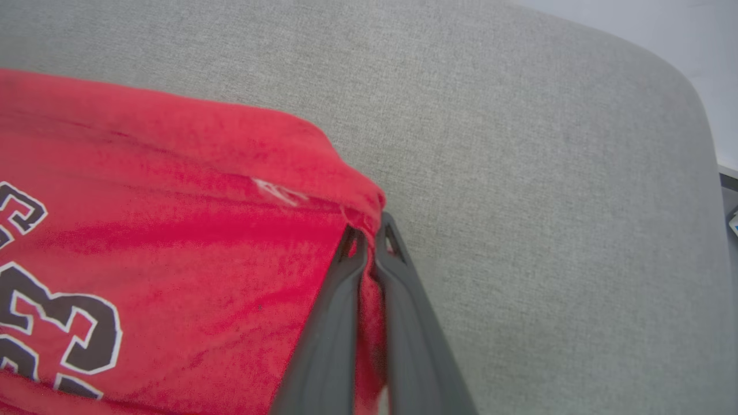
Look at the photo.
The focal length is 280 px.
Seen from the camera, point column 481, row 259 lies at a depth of 0.180 metres.
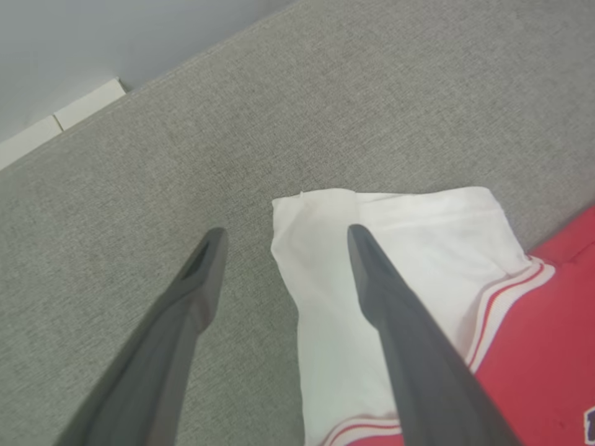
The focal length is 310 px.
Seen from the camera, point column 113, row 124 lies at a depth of 0.189 metres.
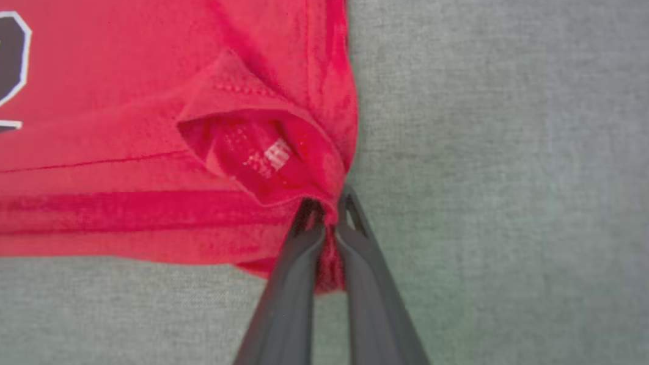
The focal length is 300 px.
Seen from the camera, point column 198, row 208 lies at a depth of 0.114 metres.
